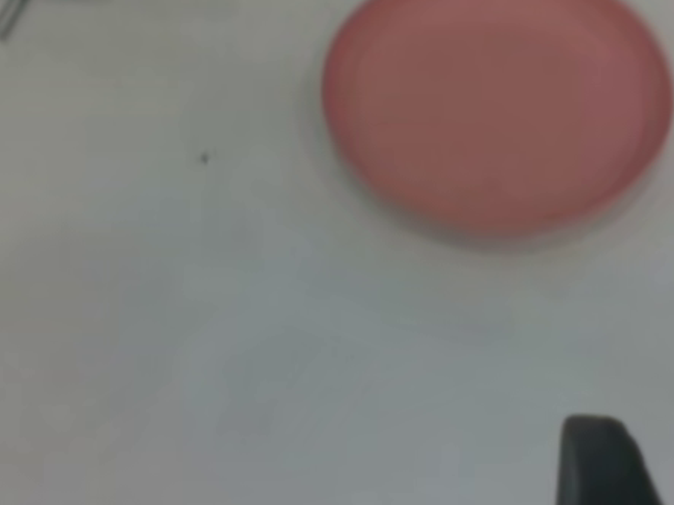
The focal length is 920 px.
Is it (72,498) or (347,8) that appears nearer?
(72,498)

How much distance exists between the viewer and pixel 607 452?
111mm

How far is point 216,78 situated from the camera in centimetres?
56.8

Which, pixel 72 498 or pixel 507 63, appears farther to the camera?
pixel 507 63

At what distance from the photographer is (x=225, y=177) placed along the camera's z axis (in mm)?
532

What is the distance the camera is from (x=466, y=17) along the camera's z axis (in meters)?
0.57

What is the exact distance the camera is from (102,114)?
0.56m

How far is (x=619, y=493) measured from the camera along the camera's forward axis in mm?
101

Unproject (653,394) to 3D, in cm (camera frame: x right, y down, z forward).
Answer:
(15.4, 6.9, 44.8)

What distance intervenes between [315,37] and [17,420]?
28.4 cm

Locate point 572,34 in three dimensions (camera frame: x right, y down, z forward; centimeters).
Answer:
(14.2, -13.2, 55.6)

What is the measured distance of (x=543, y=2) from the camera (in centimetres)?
56.7

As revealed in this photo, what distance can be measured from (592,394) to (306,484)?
0.478 feet

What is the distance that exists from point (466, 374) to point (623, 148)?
6.30 inches

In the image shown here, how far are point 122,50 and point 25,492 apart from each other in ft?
0.90

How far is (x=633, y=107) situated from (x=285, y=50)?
0.21 meters

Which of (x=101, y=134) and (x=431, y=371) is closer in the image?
(x=431, y=371)

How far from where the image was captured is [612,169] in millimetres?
504

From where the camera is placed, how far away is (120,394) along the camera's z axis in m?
0.47

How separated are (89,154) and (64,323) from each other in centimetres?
10.8

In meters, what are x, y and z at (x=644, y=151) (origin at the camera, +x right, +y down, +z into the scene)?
(0.168, -0.056, 0.504)
